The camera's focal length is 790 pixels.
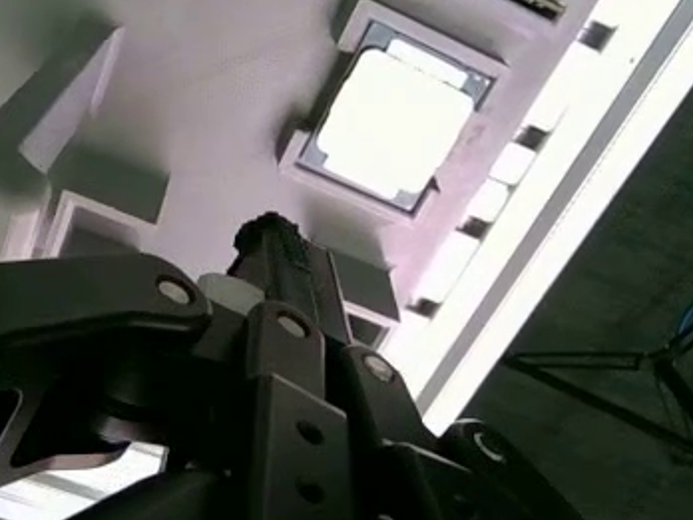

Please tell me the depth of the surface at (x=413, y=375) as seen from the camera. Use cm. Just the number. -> 35.4
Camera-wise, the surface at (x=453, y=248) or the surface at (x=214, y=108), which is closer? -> surface at (x=214, y=108)
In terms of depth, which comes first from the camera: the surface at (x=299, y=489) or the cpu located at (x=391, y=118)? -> surface at (x=299, y=489)
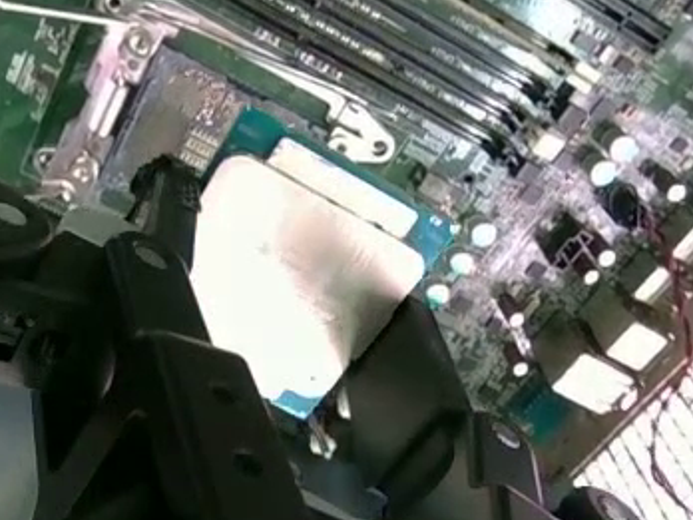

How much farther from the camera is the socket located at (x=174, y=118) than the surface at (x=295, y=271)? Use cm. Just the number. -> 10.0
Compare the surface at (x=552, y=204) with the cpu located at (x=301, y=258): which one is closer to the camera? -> cpu located at (x=301, y=258)
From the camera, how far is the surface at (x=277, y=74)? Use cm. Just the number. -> 24.9
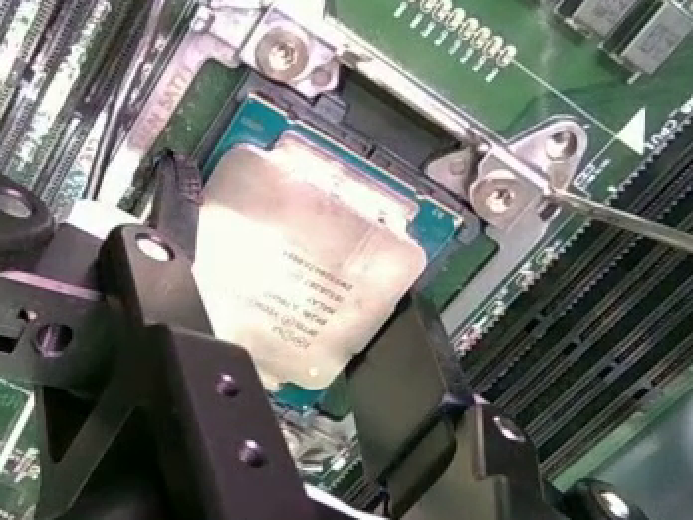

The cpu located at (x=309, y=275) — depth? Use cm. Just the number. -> 15.2
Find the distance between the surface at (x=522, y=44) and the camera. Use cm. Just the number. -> 14.1
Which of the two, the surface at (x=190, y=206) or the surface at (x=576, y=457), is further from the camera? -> surface at (x=576, y=457)
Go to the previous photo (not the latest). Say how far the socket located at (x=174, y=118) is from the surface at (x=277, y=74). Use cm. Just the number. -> 3.5
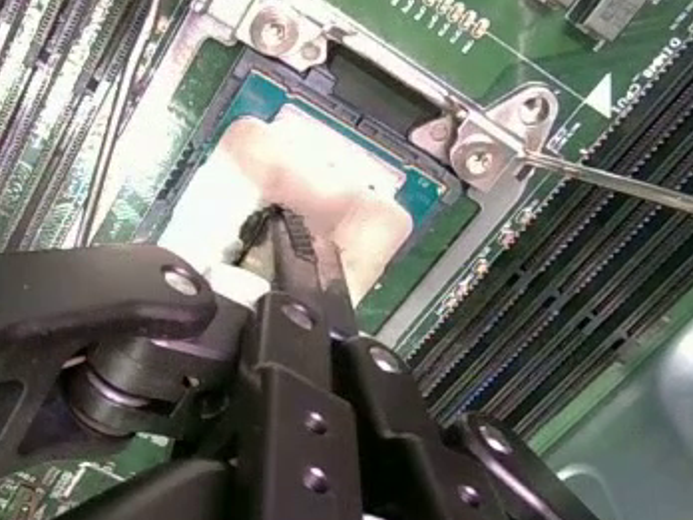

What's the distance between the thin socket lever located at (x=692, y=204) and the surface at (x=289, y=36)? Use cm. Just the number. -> 7.2
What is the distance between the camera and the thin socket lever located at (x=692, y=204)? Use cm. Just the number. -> 12.5
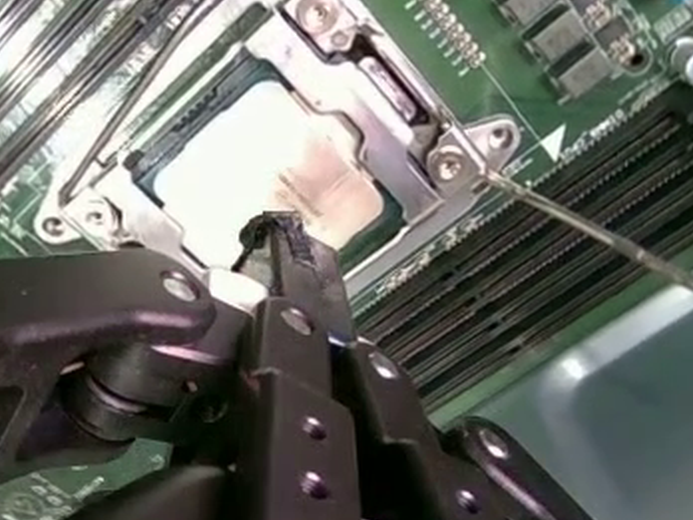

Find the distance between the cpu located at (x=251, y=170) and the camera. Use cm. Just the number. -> 18.3
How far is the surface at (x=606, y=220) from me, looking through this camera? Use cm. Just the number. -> 20.6
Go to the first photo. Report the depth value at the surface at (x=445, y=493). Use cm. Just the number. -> 9.6
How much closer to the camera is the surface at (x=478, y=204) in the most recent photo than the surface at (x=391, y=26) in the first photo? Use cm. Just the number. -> 6.3
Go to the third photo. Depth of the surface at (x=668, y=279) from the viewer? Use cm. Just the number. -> 16.5
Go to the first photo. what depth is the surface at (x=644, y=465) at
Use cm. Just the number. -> 151.9
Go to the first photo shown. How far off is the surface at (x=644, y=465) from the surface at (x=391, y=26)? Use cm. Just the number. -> 143.6
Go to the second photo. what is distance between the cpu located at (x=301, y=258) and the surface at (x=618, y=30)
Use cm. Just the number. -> 14.5
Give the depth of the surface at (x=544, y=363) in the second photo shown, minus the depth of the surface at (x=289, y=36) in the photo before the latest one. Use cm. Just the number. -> 14.6
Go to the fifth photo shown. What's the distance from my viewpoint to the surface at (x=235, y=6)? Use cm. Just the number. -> 17.2
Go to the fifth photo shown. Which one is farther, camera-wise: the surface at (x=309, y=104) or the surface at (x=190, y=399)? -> surface at (x=309, y=104)
